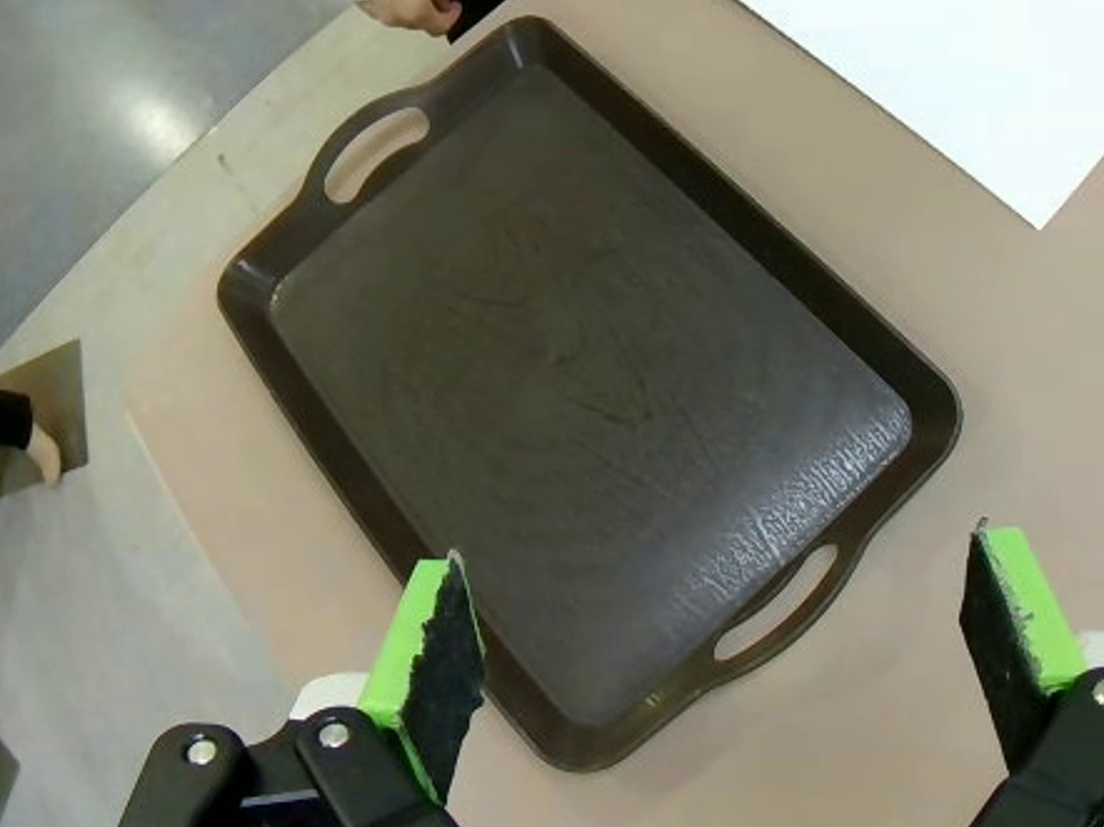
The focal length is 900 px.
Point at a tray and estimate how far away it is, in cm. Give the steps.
Location: (555, 358)
Edge pixels: (394, 569), (744, 195)
Size in the image = sqrt((744 - 394)^2 + (569 - 195)^2) = 512 px
Real size ≈ 29.1 cm
Distance from the camera = focal length * real size / size in the image = 900 * 29.1 / 512 = 51.2 cm
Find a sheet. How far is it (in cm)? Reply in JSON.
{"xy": [972, 18], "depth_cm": 56.7}
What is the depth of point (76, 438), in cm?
152.1
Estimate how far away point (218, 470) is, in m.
0.53
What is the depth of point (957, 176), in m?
0.53
